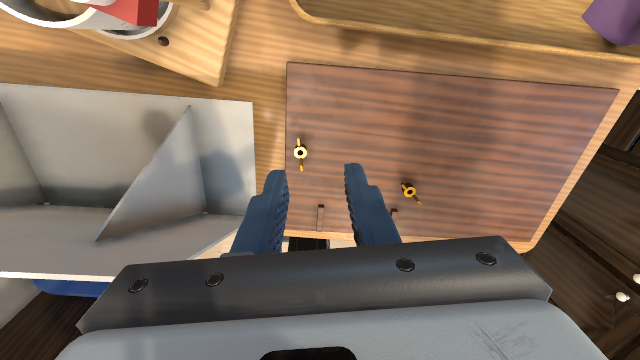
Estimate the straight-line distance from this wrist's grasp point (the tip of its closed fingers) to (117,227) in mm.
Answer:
193

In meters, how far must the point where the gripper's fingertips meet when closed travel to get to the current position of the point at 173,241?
0.156

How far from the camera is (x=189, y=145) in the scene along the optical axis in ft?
1.184

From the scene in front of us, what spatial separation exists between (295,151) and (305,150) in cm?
1.4

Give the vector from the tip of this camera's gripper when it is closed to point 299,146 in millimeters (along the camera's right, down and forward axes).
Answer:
(-25, -46, 196)

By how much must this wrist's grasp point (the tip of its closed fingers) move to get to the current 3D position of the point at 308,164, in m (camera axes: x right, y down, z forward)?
(-0.015, -0.024, 0.231)

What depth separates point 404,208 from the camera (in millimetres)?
435

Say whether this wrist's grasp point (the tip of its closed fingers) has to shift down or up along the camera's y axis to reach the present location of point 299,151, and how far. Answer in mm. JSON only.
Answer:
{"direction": "up", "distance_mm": 42}

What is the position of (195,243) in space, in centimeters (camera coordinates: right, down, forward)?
(-11.0, 5.6, 23.3)

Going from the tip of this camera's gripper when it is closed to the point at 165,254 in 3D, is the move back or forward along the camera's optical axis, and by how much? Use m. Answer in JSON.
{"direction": "forward", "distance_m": 0.030}

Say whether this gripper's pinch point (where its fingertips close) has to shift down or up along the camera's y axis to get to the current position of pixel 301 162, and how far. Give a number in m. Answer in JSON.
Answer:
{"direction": "up", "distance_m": 0.025}

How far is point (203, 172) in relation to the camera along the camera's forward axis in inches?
16.02

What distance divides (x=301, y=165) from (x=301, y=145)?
0.028 meters

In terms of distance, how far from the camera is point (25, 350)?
3.973 ft

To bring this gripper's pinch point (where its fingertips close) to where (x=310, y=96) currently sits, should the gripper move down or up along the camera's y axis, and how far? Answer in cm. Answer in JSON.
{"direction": "up", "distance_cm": 11.0}

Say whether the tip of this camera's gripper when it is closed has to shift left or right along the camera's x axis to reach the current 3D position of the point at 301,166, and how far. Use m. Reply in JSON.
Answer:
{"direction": "left", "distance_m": 0.023}

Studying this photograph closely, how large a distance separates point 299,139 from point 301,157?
0.104ft

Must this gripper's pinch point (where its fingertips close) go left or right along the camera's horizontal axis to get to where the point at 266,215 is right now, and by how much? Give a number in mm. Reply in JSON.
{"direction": "left", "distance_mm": 21}

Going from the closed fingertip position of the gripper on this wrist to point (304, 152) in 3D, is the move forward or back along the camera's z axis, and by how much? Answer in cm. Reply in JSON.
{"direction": "forward", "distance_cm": 20.7}

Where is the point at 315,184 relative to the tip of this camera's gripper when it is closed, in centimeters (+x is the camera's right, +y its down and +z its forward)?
(-0.5, 0.7, 24.7)
